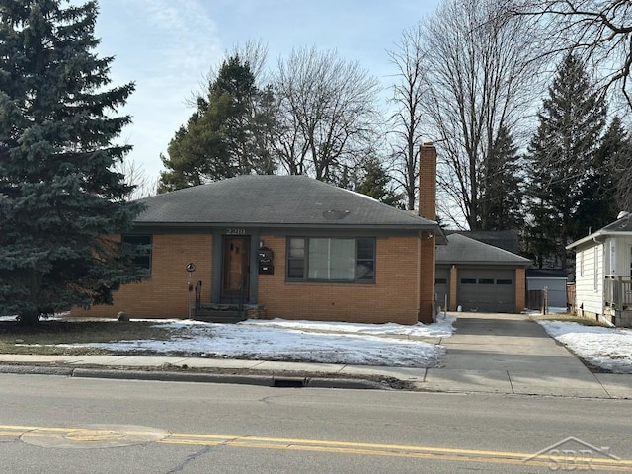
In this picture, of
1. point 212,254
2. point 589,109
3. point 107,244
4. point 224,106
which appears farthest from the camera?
point 224,106

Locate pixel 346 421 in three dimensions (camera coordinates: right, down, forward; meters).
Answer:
(0.37, 2.24, 8.07)

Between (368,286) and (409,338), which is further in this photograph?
(368,286)

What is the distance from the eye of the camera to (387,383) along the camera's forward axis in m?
11.1

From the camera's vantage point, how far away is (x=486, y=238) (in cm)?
4538

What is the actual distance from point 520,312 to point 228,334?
23.1 meters

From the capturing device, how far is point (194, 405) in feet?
29.3

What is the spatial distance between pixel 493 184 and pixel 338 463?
1773 inches

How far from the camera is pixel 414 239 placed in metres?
21.1

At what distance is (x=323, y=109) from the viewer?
1842 inches

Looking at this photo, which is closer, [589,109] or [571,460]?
[571,460]

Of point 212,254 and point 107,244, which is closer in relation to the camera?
point 107,244

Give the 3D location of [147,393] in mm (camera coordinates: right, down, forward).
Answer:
(-2497, 2322, 9859)

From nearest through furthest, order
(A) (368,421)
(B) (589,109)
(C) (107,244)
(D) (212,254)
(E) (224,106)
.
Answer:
(A) (368,421), (B) (589,109), (C) (107,244), (D) (212,254), (E) (224,106)

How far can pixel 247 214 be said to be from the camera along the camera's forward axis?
72.8 feet

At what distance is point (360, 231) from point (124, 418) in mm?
14095

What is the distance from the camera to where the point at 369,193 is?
45.9m

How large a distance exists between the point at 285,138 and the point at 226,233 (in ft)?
86.4

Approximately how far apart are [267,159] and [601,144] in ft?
97.5

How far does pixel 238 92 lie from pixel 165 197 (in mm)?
26224

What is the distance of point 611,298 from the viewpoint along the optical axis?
74.3ft

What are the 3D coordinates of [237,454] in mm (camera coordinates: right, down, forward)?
(-745, 2067, 6309)

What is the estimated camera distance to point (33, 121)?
55.8 feet
